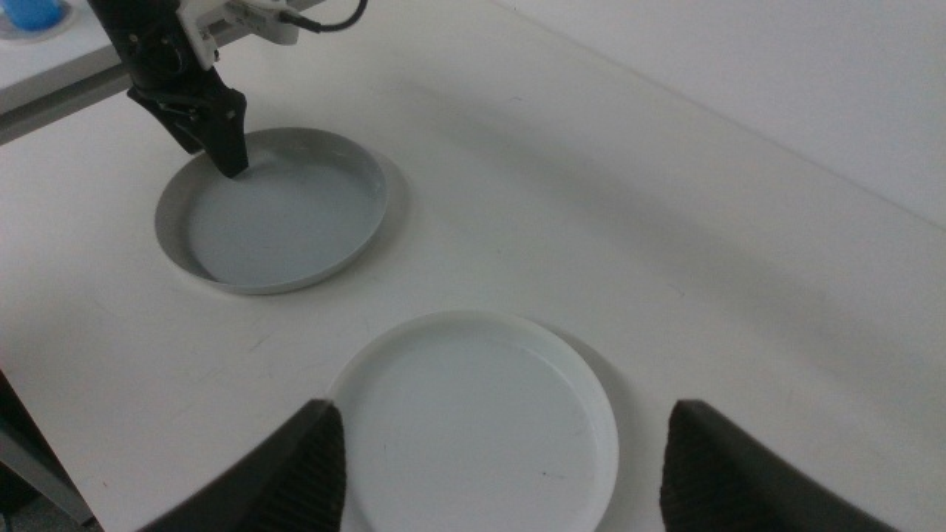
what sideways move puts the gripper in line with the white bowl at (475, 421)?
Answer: Left 0.007 metres.
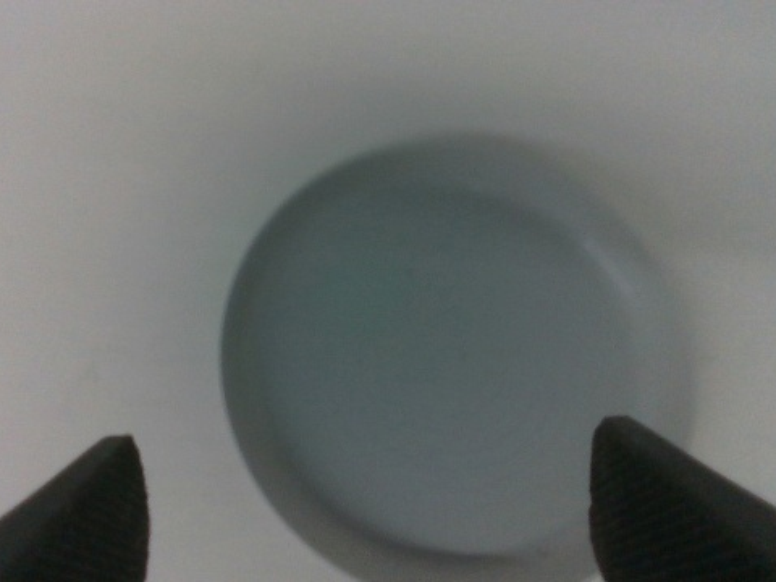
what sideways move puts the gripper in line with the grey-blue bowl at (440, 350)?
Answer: Right 0.033 metres.
